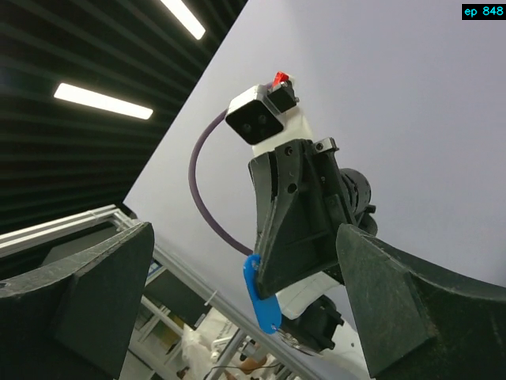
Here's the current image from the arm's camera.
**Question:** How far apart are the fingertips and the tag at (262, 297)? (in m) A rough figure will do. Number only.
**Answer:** 0.06

